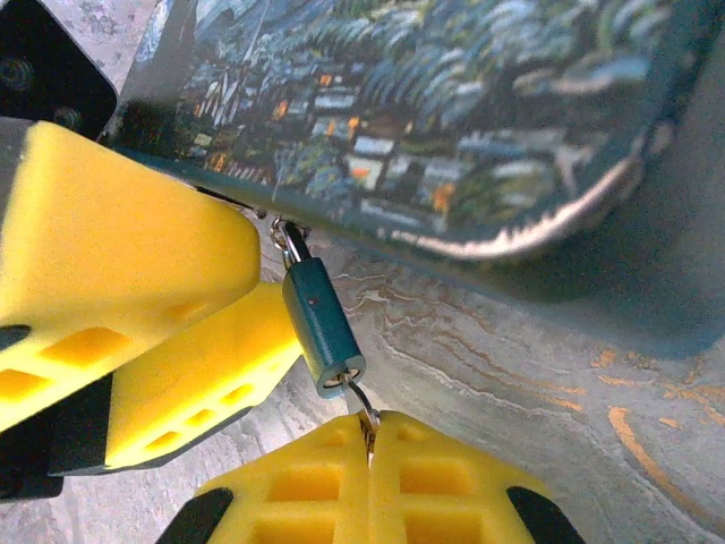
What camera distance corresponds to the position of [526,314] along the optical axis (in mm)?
111

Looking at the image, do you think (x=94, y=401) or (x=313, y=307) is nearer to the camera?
(x=313, y=307)

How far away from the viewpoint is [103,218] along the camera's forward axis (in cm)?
6.4

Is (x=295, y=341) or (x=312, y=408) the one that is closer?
(x=295, y=341)

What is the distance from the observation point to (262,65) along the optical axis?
8.0cm

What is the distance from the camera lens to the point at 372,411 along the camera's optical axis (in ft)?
0.299

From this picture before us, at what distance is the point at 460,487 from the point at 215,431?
0.090 m

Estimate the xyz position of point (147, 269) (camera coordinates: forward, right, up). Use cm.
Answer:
(6.6, -3.2, 0.0)

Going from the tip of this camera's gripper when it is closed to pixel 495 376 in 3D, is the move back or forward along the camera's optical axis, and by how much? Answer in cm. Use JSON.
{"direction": "forward", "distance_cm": 1.9}

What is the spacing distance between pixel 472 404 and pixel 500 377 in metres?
0.010

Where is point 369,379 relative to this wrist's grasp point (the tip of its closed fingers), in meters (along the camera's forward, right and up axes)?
(0.046, 0.001, 0.002)

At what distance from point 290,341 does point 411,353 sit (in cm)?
3.9

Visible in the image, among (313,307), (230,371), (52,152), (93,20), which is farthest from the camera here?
(93,20)

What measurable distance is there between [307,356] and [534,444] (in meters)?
0.056

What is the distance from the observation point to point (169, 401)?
0.363ft

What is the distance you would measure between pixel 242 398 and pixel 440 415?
0.179 feet

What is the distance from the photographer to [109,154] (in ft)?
0.223

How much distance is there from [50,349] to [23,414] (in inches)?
0.67

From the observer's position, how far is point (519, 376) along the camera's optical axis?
10.8cm

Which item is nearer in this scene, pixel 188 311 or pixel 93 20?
pixel 188 311

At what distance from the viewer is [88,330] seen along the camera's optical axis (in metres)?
0.071

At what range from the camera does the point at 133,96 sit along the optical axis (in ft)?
0.453

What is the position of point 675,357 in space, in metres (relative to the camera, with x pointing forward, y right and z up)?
(0.087, 0.062, -0.017)

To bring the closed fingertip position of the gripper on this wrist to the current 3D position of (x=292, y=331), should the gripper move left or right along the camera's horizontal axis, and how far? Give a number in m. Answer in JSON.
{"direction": "left", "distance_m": 0.019}

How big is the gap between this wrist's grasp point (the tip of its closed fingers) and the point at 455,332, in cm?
4.3

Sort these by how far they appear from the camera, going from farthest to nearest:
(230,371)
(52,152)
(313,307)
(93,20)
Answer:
(93,20) > (230,371) > (313,307) > (52,152)

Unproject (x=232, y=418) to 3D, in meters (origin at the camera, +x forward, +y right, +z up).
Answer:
(0.134, -0.040, -0.044)
